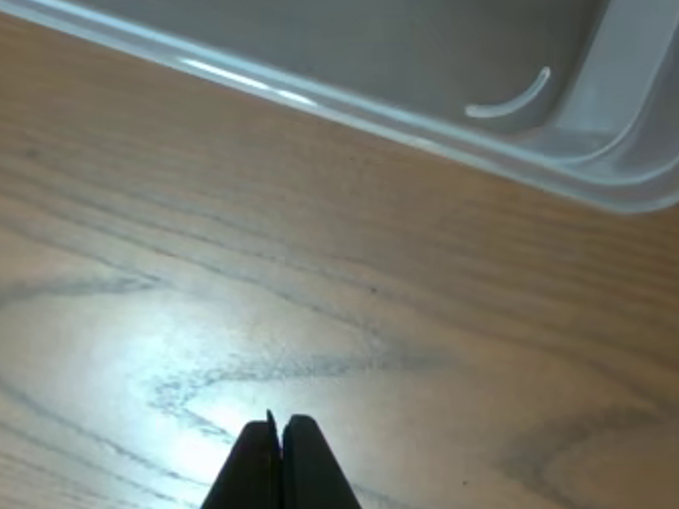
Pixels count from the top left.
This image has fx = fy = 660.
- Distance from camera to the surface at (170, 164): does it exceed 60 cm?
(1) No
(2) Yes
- 1
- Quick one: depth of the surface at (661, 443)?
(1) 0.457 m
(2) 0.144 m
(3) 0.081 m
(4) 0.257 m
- 4
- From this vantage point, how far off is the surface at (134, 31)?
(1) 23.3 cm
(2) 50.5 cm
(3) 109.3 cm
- 1
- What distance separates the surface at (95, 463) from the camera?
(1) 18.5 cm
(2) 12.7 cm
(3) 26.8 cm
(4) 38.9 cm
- 3
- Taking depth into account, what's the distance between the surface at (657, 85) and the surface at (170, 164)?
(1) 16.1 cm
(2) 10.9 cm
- 1
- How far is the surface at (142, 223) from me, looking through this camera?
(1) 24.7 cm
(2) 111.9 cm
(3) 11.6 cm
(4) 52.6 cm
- 1
